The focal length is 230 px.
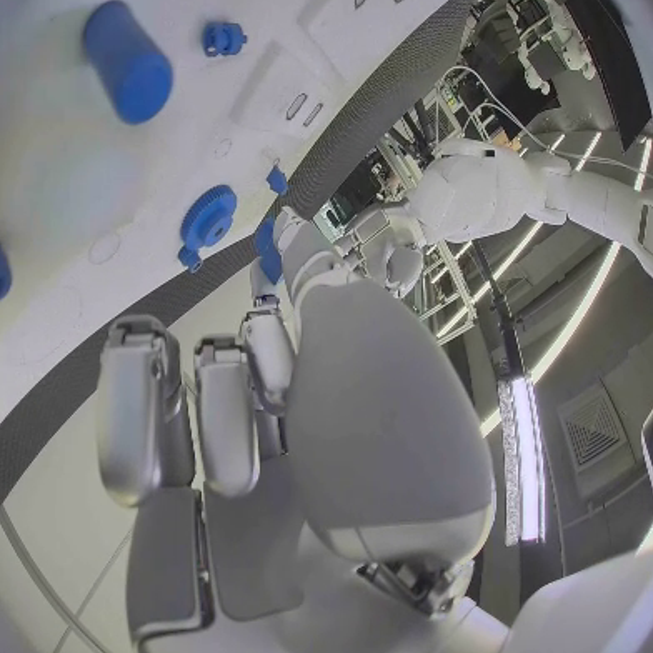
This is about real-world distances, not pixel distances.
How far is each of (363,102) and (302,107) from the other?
161 mm

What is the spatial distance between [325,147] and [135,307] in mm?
314

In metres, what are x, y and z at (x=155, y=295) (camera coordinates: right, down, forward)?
(-0.191, -0.027, 0.209)

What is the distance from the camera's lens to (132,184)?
91mm

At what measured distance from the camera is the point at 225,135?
129mm

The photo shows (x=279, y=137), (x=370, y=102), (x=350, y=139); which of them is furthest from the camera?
(x=350, y=139)

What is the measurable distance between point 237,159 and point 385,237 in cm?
17.5

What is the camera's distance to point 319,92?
0.533ft

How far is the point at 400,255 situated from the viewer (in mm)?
249

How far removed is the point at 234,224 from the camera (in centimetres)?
25.3

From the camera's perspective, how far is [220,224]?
18.8 centimetres

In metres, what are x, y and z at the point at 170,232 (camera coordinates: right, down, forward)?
(-0.136, -0.065, 0.163)

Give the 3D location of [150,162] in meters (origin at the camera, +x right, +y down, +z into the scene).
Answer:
(-0.102, -0.076, 0.093)

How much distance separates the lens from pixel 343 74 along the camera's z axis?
6.32 inches

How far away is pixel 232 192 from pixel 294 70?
10.5cm

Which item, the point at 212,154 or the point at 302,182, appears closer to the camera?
the point at 212,154

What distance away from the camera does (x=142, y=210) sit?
11.5cm

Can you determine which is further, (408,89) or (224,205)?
(408,89)

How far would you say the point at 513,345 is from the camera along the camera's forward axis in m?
0.545

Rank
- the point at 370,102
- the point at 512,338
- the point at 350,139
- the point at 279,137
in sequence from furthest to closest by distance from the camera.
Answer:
1. the point at 512,338
2. the point at 350,139
3. the point at 370,102
4. the point at 279,137

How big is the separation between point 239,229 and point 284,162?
0.313 feet

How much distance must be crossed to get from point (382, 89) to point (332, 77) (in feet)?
0.548

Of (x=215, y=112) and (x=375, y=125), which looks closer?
(x=215, y=112)
